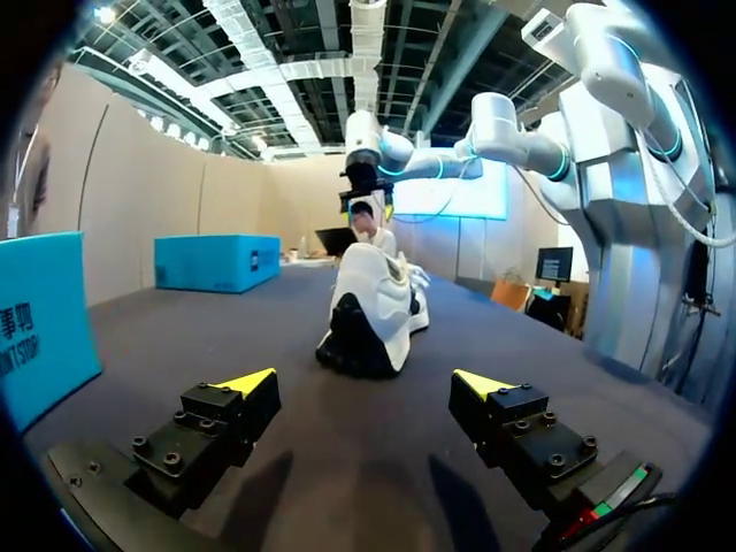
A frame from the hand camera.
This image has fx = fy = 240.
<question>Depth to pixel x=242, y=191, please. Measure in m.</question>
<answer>2.42</answer>
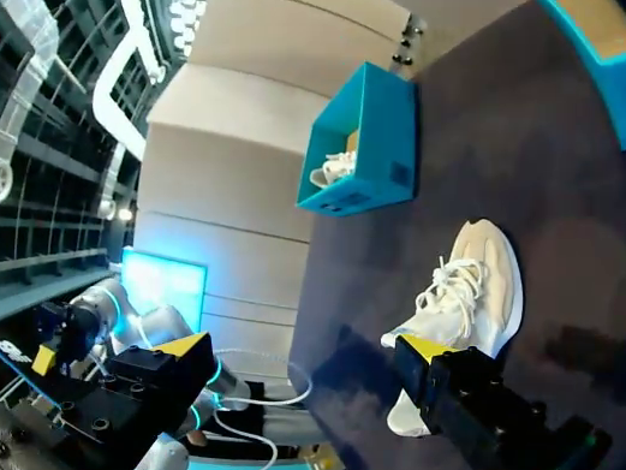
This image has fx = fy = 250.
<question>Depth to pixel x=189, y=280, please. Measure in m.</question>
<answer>1.56</answer>
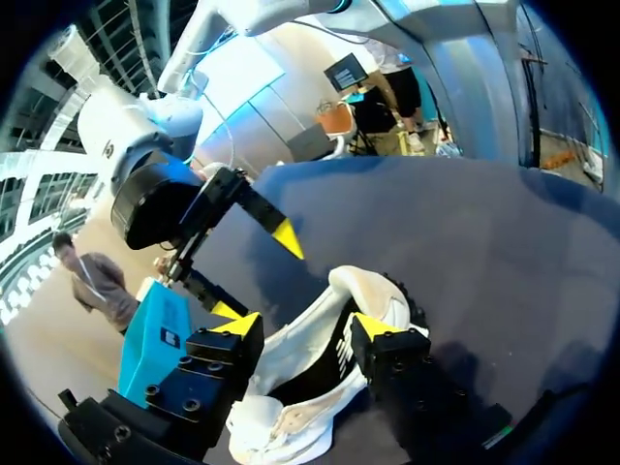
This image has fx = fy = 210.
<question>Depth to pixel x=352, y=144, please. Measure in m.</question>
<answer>1.92</answer>
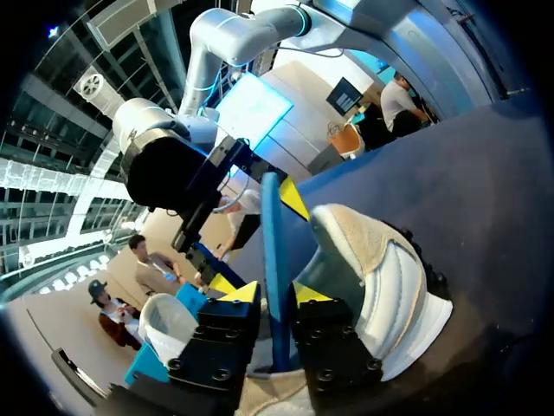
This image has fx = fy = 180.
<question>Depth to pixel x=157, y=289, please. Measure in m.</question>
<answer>1.47</answer>
